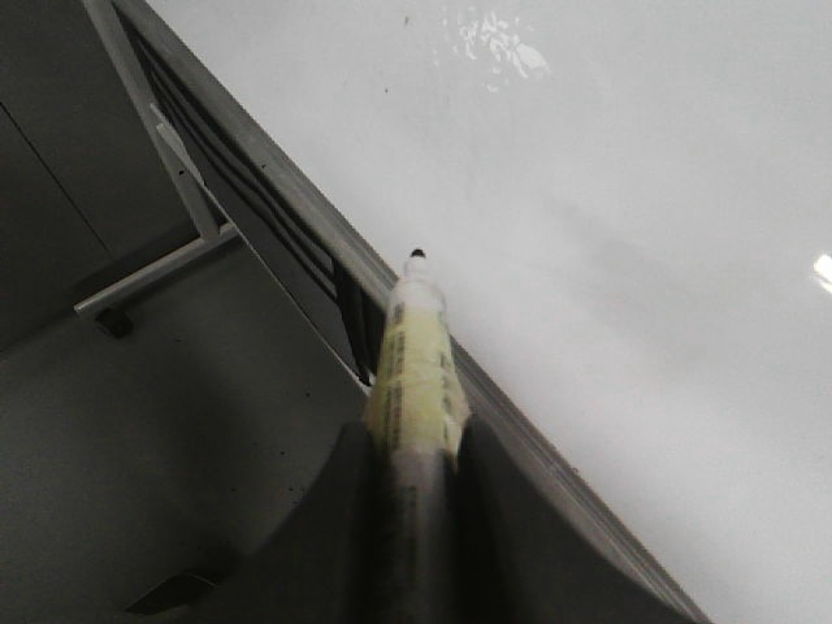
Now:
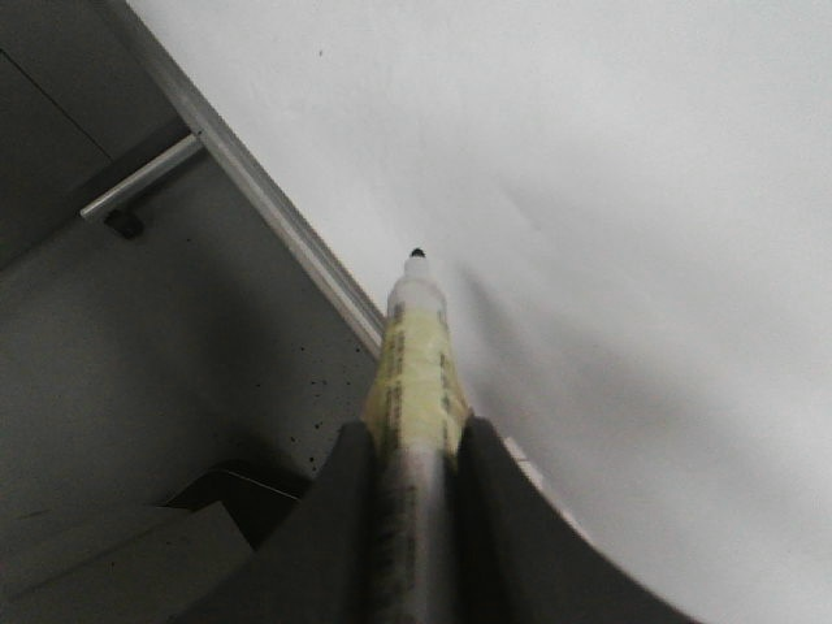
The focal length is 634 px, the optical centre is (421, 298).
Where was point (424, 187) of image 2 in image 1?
[469, 182]
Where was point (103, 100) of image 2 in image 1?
[117, 201]
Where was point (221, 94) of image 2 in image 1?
[285, 127]
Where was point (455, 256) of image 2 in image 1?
[495, 238]
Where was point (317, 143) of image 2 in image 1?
[372, 158]
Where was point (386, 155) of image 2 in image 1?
[436, 159]
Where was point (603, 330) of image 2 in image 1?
[629, 283]
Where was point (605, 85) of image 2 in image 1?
[628, 79]
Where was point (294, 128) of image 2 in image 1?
[352, 147]
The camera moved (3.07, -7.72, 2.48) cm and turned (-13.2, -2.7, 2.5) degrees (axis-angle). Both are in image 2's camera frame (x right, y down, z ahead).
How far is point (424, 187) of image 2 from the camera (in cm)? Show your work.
Match in image 1: (469, 182)
Lens distortion: small
Without the rotation = (469, 182) rotated by (13.2, 2.7, -2.5) degrees = (495, 18)
Disparity in y = 18 - 187 = -169 px
Pixels from centre = 18 - 298 = -280 px
Depth = (focal length × move down - pixels from centre × move ahead) / disparity = (634 × (-7.72) - (-280) × 2.48) / (-169) = (-4894.48 - (-694.4)) / (-169) = -4200.08 / (-169) = 24.9 cm
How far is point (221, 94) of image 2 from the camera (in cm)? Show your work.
Match in image 1: (285, 127)
Lens distortion: small
Without the rotation = (285, 127) rotated by (13.2, 2.7, -2.5) degrees = (293, -34)
Disparity in y = -34 - 94 = -128 px
Pixels from centre = -34 - 298 = -332 px
Depth = (focal length × move down - pixels from centre × move ahead) / disparity = (634 × (-7.72) - (-332) × 2.48) / (-128) = (-4894.48 - (-823.36)) / (-128) = -4071.12 / (-128) = 31.8 cm
